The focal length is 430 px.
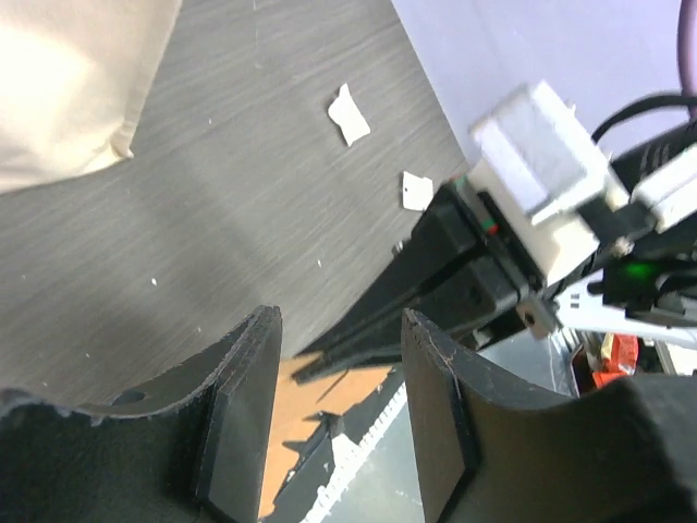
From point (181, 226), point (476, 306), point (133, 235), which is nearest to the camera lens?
point (476, 306)

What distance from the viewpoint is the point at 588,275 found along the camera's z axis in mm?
233

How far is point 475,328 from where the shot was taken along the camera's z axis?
19.8 centimetres

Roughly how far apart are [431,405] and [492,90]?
2.170 feet

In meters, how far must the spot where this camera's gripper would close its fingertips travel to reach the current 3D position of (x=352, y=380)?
0.16

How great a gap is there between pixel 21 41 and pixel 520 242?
269 mm

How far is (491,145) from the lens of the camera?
134mm

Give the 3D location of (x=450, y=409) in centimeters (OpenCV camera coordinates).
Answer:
(1.9, 2.7, 7.9)

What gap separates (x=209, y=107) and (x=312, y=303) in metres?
0.24

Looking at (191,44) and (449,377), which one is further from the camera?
(191,44)

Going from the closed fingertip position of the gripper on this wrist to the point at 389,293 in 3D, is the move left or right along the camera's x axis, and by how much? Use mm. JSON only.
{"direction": "right", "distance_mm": 22}

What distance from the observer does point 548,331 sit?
0.17 m

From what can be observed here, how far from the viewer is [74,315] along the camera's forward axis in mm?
347

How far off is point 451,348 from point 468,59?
653mm

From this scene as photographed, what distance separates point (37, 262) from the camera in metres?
0.34

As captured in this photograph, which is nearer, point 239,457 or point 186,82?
point 239,457

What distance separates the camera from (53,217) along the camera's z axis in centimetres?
34.4

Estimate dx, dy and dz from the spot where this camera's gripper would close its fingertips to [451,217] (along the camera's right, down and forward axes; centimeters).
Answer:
(4.6, -3.8, 3.0)

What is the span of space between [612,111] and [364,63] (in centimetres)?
34.5

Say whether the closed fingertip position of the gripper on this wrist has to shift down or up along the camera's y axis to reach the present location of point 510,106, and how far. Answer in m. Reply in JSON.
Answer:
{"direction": "up", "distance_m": 0.067}

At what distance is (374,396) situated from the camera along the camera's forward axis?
0.54 metres

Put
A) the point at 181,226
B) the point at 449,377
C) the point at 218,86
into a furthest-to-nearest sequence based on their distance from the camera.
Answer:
the point at 218,86 > the point at 181,226 > the point at 449,377

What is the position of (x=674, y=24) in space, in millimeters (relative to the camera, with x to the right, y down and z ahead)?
(375, -276, 489)

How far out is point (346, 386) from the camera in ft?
0.98

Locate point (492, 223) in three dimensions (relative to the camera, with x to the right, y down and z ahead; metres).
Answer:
(0.061, -0.017, 0.181)

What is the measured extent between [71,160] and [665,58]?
647 mm

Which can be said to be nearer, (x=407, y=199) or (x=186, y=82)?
(x=186, y=82)
